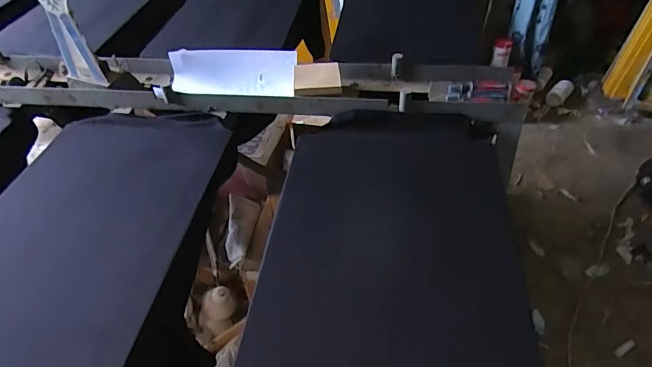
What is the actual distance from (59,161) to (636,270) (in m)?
1.954

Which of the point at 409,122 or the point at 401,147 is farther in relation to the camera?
the point at 409,122

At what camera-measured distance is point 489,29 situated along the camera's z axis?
7.587ft

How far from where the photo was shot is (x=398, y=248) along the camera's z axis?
661 mm

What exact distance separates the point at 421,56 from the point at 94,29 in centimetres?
119.0

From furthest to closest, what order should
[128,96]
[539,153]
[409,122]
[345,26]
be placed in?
[539,153]
[345,26]
[128,96]
[409,122]

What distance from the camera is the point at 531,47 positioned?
2372 mm

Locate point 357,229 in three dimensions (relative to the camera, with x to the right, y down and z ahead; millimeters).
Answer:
(50, 74, 677)

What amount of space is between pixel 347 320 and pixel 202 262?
0.953 metres

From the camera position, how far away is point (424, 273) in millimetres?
634

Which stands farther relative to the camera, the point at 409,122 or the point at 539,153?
the point at 539,153

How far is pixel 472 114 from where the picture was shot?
91.3 centimetres

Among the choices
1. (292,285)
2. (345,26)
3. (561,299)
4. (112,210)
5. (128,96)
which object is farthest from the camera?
(561,299)

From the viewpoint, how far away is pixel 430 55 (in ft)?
3.415

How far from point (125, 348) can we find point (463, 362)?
1.534ft

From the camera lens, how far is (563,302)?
1552 millimetres

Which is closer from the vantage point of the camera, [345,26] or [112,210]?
[112,210]

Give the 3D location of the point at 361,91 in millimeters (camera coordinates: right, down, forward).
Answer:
(92, -238, 1089)

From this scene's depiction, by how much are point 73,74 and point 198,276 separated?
2.352ft

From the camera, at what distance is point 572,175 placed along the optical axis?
84.49 inches

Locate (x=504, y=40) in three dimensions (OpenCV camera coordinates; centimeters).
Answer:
(100.0, -80.2, 236.7)

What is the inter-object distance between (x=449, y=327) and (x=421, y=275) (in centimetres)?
8.1

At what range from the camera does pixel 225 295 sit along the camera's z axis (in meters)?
1.377
